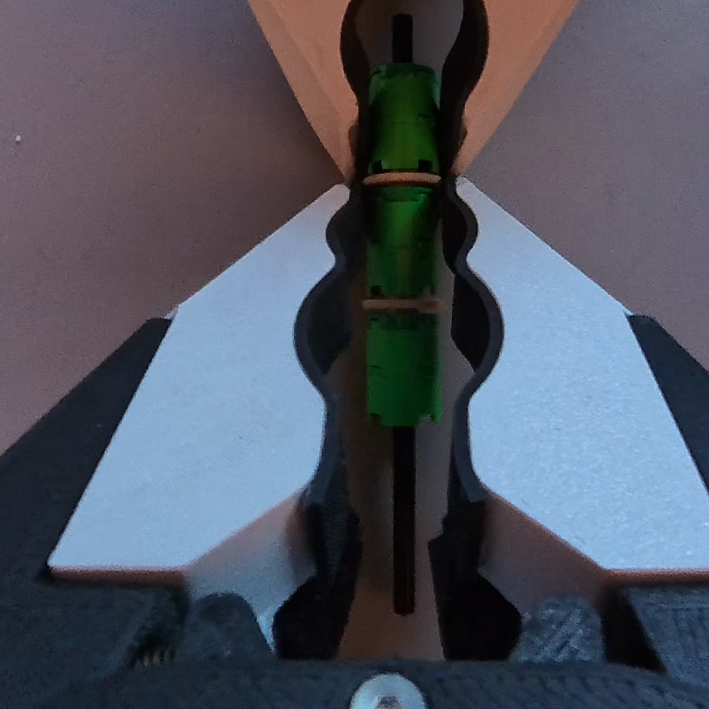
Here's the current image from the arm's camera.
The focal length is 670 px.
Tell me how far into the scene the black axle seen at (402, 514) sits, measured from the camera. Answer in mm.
Estimated at 148 mm.

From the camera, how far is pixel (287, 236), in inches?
The camera is 4.4 in from pixel (287, 236).

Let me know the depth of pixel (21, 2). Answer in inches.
Close to 6.1 in.

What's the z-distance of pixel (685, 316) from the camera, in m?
About 0.149 m.

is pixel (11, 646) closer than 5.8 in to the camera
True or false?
True.

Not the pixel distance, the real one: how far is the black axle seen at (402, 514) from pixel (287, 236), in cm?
They're about 6.7 cm apart.

